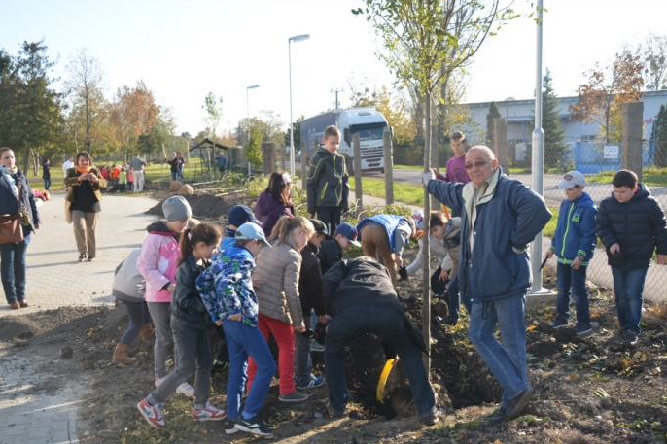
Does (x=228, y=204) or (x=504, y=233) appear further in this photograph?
(x=228, y=204)

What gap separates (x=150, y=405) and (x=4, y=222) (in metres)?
5.08

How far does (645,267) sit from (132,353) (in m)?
5.33

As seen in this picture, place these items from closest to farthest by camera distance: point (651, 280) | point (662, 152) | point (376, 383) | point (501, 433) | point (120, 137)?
point (501, 433) < point (376, 383) < point (651, 280) < point (662, 152) < point (120, 137)

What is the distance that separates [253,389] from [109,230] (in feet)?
45.8

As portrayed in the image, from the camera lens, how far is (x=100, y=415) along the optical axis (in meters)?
5.30

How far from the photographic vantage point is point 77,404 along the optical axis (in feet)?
18.4

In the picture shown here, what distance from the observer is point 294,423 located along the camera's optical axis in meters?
5.07

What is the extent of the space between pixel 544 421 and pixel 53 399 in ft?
13.8

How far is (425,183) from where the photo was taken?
5206 mm

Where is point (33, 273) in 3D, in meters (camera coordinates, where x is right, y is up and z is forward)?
(-5.42, -0.93, 11.49)

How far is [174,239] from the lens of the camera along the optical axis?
18.7ft

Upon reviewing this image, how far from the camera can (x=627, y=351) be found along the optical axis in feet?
20.0

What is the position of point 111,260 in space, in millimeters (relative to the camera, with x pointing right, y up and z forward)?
(-4395, -769, 12601)

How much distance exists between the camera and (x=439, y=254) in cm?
774

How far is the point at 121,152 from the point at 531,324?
53071mm

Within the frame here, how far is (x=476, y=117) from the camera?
54.7 meters

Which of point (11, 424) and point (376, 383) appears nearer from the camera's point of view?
point (11, 424)

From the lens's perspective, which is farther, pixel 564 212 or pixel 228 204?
pixel 228 204

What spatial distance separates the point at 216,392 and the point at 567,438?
9.89 ft

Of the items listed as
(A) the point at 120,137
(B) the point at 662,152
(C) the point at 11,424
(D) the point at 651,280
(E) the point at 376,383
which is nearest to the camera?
(C) the point at 11,424

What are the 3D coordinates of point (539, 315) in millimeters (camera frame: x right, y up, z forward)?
(2459, -1116, 7655)

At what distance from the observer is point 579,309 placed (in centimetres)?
671
